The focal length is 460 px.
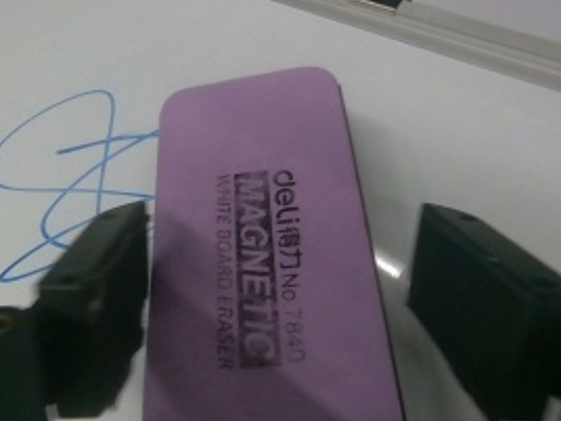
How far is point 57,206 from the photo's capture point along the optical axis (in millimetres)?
149

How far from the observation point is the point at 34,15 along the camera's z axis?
7.94 inches

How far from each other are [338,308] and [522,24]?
0.147 m

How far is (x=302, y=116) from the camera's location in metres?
0.100

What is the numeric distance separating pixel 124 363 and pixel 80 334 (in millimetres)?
14

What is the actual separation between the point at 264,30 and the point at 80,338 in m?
0.144

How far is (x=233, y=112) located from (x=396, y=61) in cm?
8.1

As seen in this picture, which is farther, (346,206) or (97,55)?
(97,55)

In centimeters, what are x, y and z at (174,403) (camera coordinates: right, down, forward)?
(-1.8, 3.3, 7.7)

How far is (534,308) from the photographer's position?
2.54 inches

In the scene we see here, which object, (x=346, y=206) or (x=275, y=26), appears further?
(x=275, y=26)

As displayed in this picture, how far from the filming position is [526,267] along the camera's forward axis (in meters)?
0.071

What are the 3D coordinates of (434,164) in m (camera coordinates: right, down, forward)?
(0.045, -0.014, 0.140)

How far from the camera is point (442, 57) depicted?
0.158 m

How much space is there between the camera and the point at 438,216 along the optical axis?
0.087 meters

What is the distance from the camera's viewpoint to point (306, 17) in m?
0.175

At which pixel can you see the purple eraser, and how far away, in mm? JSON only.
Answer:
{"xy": [268, 275], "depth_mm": 86}
